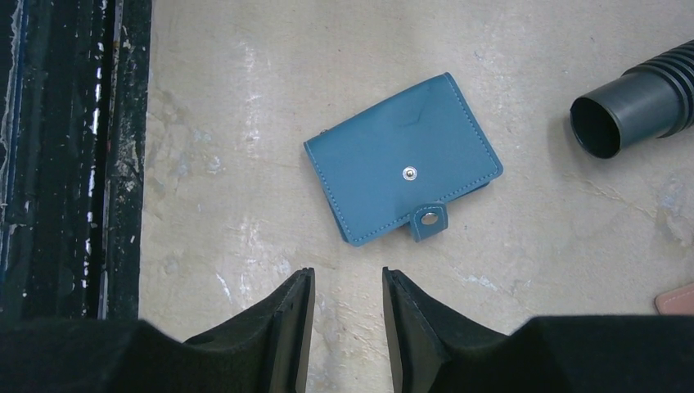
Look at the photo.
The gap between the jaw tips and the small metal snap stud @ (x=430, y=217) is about 88 millimetres.
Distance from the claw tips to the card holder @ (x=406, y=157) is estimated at 104 millimetres.
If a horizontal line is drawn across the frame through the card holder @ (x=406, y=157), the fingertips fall below it.
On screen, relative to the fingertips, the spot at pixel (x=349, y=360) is lower.
